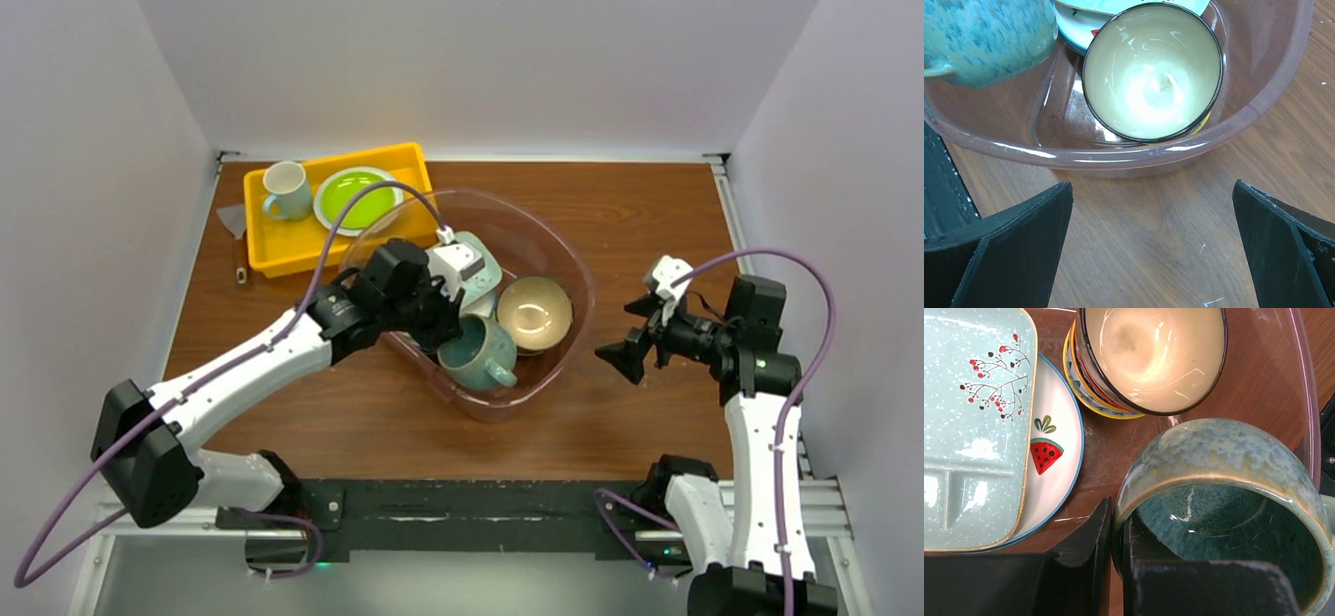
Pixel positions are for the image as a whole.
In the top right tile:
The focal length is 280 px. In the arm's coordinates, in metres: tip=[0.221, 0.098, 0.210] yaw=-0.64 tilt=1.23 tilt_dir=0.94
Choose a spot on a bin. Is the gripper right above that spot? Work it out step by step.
Bin: at (1134, 163)
Going straight down, the gripper lands at: (1156, 226)
Gap right in the image ≈ -0.014 m
Gap up in the image ≈ 0.028 m
Image right, in the arm's axes = (cos(yaw), sin(yaw)) = (cos(-0.64), sin(-0.64)) = (0.802, -0.597)
Image up, in the arm's axes = (-sin(yaw), cos(yaw)) = (0.597, 0.802)
Move = gap right × image right + gap up × image up = -0.014 × (0.802, -0.597) + 0.028 × (0.597, 0.802) = (0.005, 0.031) m
Goal = tip + move = (0.221, 0.098) + (0.005, 0.031) = (0.226, 0.129) m
Distance to move = √(0.005² + 0.031²) = 0.031 m
Lined up (within 0.02 m)? 0.031 ≥ 0.02, so no
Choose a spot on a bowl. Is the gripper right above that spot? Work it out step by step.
Bowl: at (1151, 71)
Going straight down, the gripper lands at: (1156, 226)
Gap right in the image ≈ -0.005 m
Gap up in the image ≈ 0.154 m
Image right, in the arm's axes = (cos(yaw), sin(yaw)) = (cos(-0.64), sin(-0.64)) = (0.802, -0.597)
Image up, in the arm's axes = (-sin(yaw), cos(yaw)) = (0.597, 0.802)
Move = gap right × image right + gap up × image up = -0.005 × (0.802, -0.597) + 0.154 × (0.597, 0.802) = (0.088, 0.126) m
Goal = tip + move = (0.221, 0.098) + (0.088, 0.126) = (0.309, 0.224) m
Distance to move = √(0.088² + 0.126²) = 0.154 m
Lined up (within 0.02 m)? 0.154 ≥ 0.02, so no
